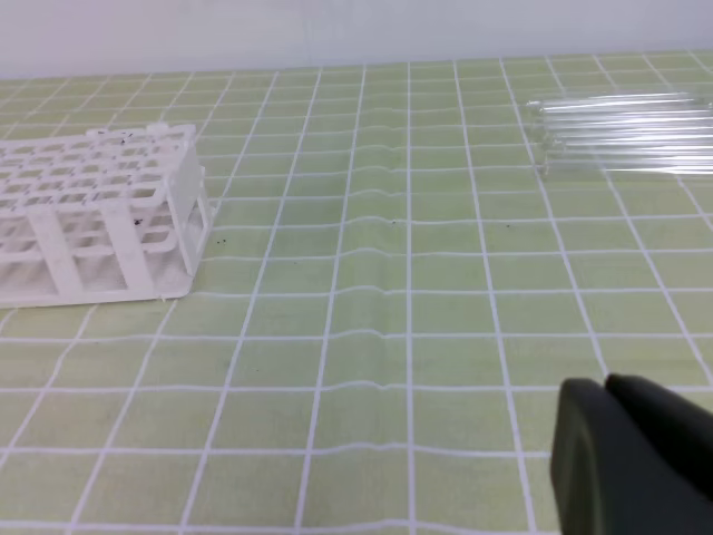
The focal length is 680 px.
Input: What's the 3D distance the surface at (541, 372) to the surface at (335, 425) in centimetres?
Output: Measured in 3D, the distance from the surface at (541, 372) to the surface at (335, 425) is 10.6 cm.
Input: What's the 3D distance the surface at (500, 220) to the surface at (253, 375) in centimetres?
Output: Measured in 3D, the distance from the surface at (500, 220) to the surface at (253, 375) is 20.5 cm.
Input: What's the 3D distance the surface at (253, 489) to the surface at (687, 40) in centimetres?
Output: Measured in 3D, the distance from the surface at (253, 489) to the surface at (687, 40) is 66.4 cm.
